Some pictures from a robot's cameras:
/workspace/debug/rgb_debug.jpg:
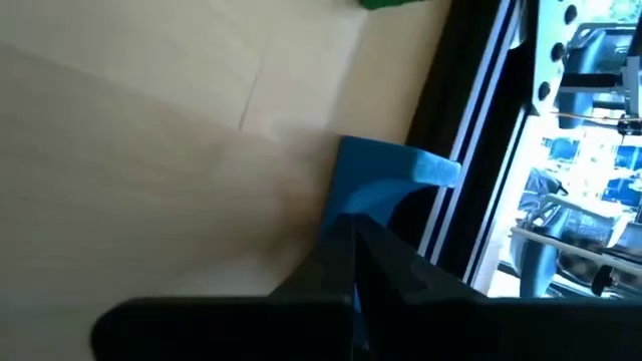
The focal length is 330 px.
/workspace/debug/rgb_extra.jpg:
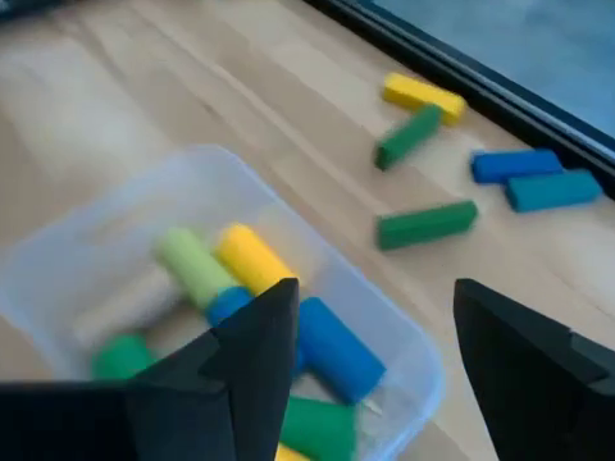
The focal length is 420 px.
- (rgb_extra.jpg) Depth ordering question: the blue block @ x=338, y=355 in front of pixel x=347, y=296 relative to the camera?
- yes
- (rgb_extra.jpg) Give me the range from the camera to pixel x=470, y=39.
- 194.7 centimetres
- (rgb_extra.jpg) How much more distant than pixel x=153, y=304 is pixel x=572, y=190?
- 5.2 centimetres
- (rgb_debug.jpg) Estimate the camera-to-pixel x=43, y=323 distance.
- 6.6 centimetres
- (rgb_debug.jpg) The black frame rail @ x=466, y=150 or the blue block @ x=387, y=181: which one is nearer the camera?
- the blue block
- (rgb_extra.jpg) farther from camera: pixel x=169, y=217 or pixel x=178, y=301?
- pixel x=169, y=217
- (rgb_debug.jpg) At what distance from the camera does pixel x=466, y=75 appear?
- 12.4 centimetres
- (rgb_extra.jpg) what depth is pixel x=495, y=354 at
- 8.2 centimetres
